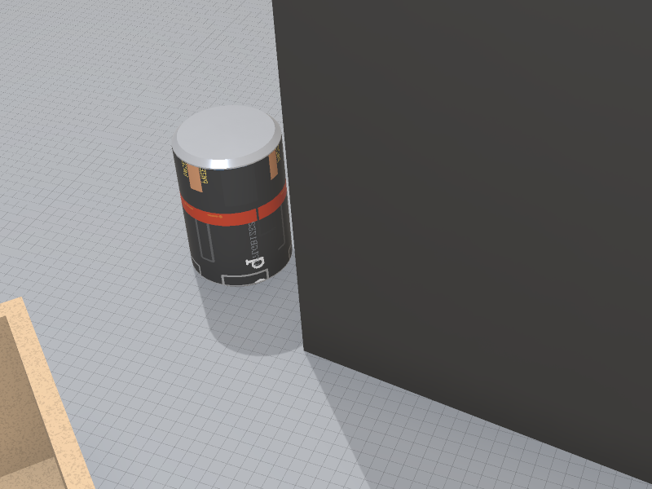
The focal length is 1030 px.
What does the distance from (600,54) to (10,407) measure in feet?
1.216

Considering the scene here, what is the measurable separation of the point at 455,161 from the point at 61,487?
298mm

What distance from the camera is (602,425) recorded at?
0.581 meters

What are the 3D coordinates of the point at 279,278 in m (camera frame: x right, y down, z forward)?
(-0.034, 0.024, 0.741)

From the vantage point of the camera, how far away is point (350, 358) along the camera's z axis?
26.11 inches

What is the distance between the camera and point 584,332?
547 mm

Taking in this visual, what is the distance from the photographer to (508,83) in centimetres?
48.0

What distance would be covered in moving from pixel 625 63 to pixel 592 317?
14.9 centimetres

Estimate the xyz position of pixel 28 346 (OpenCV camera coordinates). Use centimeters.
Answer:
(-15.2, 5.2, 52.8)

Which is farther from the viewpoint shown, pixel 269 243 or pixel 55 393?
pixel 269 243

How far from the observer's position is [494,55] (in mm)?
475

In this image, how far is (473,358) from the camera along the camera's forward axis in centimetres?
60.3

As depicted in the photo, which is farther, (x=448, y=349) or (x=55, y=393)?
(x=448, y=349)

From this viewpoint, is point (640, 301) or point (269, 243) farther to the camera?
point (269, 243)

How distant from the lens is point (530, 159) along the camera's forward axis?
49.9cm

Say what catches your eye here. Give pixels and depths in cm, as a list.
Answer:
- can (234, 194): 68.0 cm

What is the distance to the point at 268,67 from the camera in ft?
3.197

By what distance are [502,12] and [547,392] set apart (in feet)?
0.760
